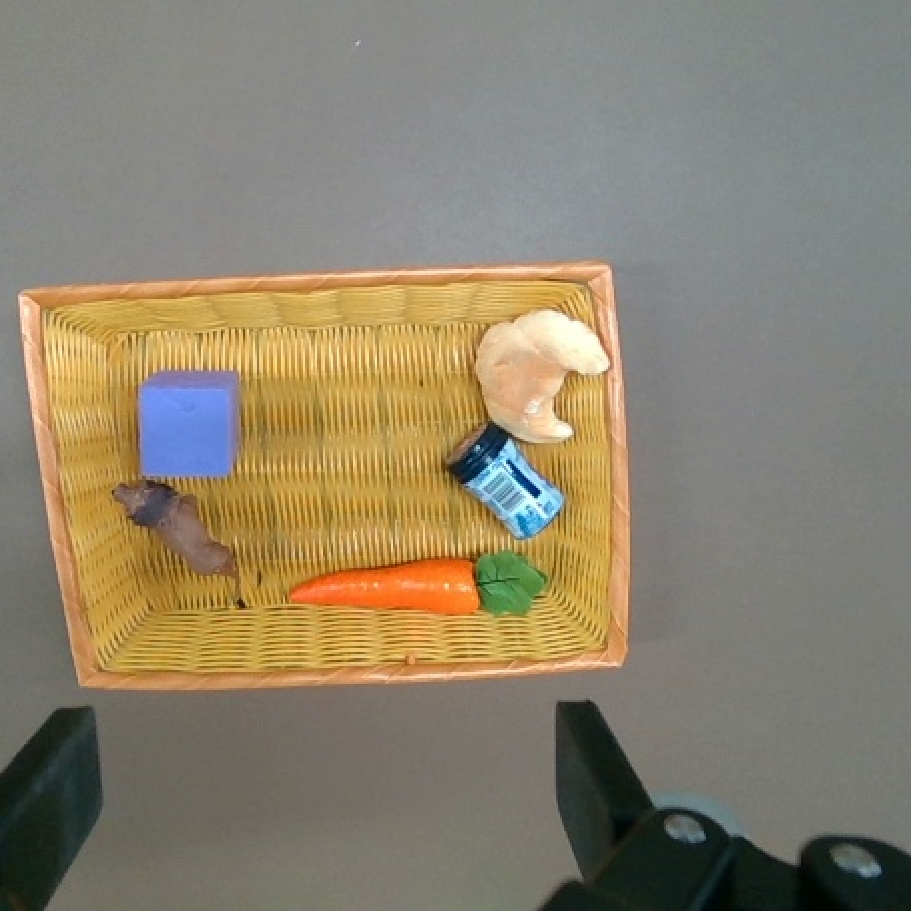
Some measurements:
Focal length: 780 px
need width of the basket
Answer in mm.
391
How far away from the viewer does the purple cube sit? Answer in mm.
517
